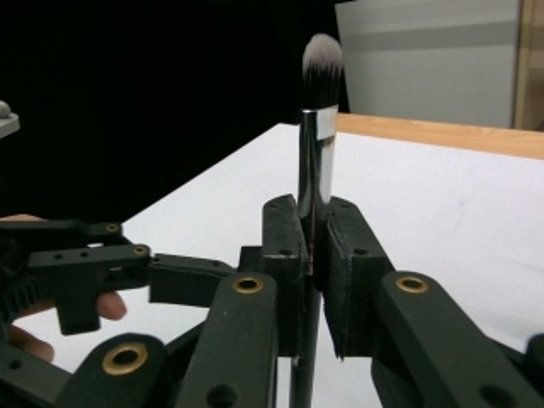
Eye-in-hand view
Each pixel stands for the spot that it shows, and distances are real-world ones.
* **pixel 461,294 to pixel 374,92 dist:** 1569mm
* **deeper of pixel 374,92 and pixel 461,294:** Pixel 374,92
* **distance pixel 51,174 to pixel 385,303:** 1216mm
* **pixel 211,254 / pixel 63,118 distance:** 917mm
